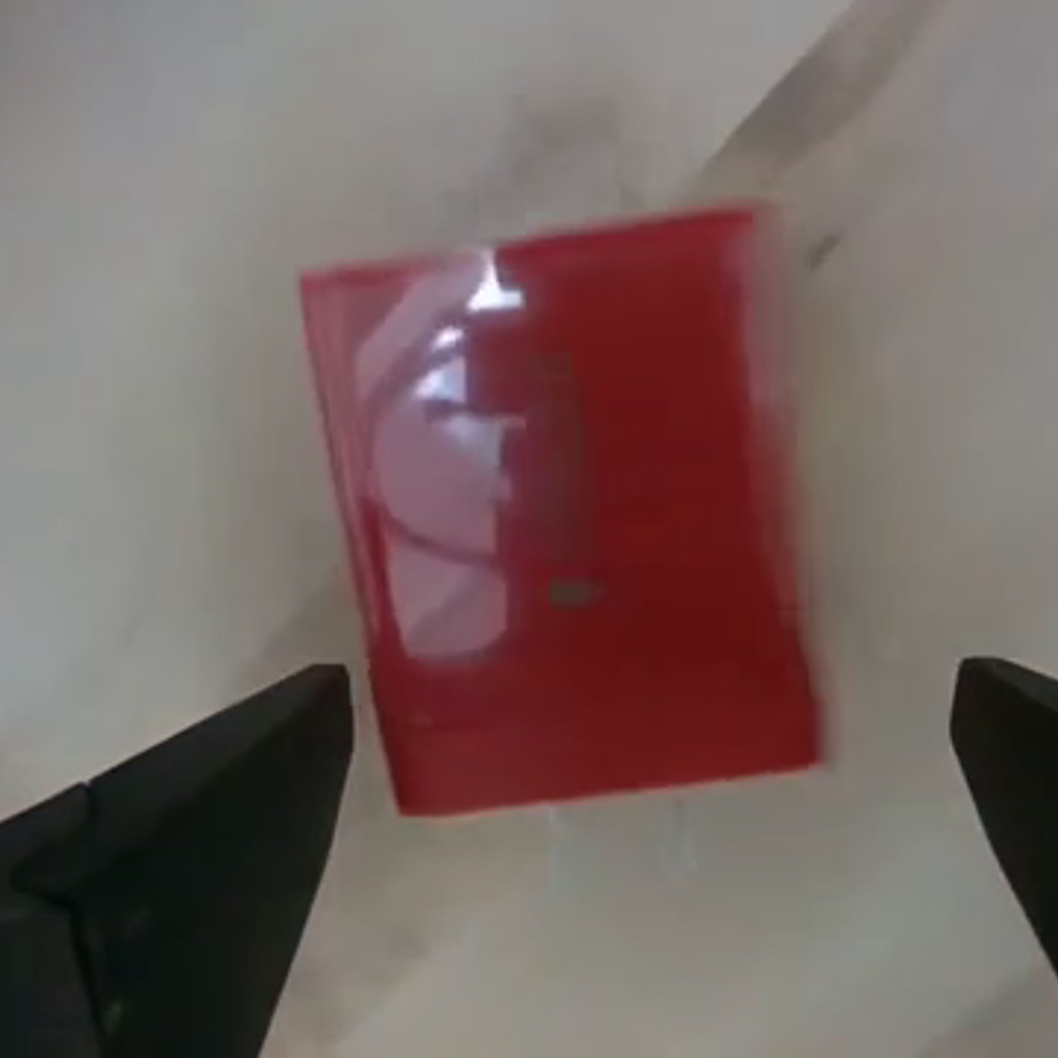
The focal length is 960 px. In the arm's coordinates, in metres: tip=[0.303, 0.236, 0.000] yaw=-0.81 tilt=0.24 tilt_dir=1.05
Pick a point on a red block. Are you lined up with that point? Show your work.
Red block: at (571, 504)
Where the gripper would land: (667, 704)
Gap right in the picture ~ -0.009 m
Gap up in the picture ~ 0.024 m
Picture right, in the arm's axes = (cos(yaw), sin(yaw)) = (cos(-0.81), sin(-0.81)) = (0.689, -0.724)
Picture up, in the arm's axes = (-sin(yaw), cos(yaw)) = (0.724, 0.689)
Move = gap right * picture right + gap up * picture up = -0.009 * (0.689, -0.724) + 0.024 * (0.724, 0.689) = (0.011, 0.023) m
New position = tip + move = (0.303, 0.236) + (0.011, 0.023) = (0.314, 0.259) m
Distance to move = sqrt(0.011**2 + 0.023**2) = 0.025 m
Lined up (within 0.02 m)? 0.025 >= 0.02, so no
